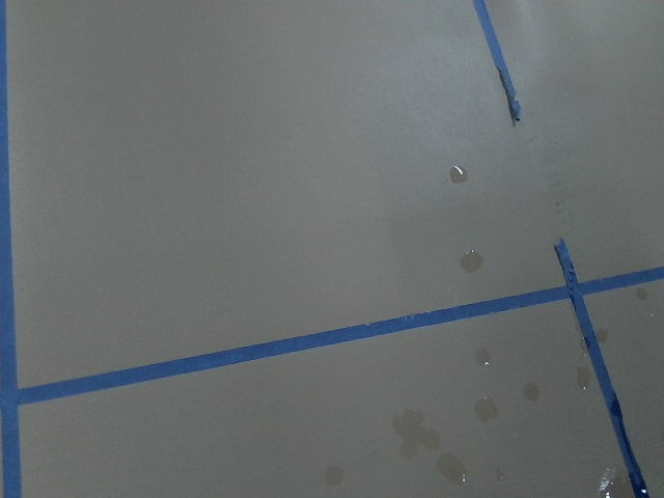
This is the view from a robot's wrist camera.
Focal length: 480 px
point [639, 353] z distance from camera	370 millimetres
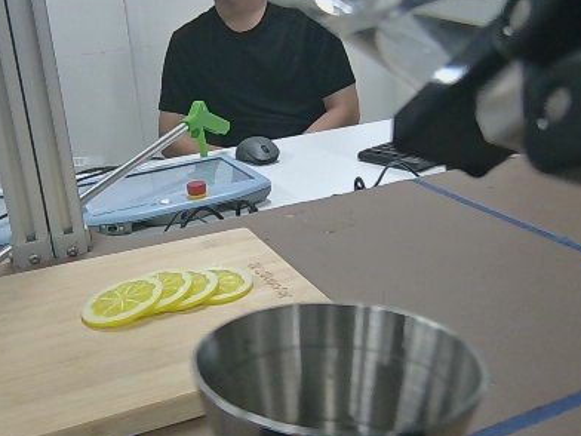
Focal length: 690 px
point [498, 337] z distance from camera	457 millimetres
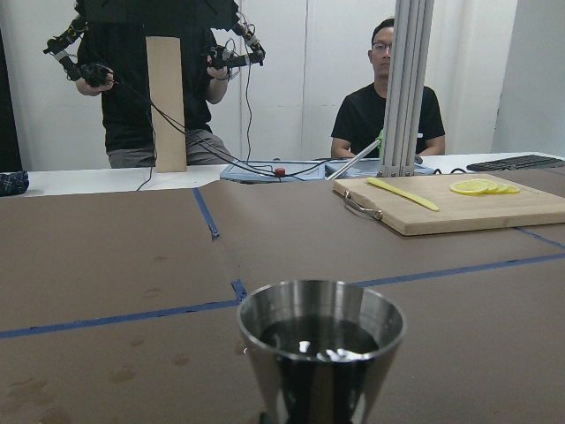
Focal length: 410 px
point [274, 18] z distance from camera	2505 millimetres
